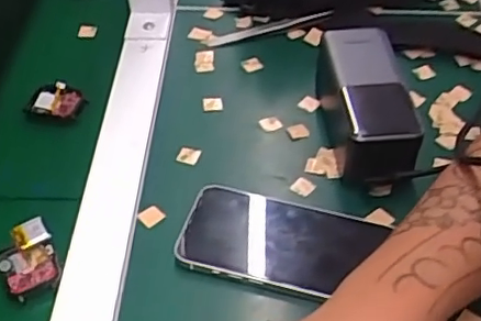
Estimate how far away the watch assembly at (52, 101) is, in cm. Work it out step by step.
Endpoints: (28, 103), (85, 103)
Real size ≈ 4.8 cm
Size in the image = 85 - 28 = 57 px
Focal length ≈ 640 px
Distance = focal length · real size / size in the image = 640 · 4.8 / 57 = 53.9 cm
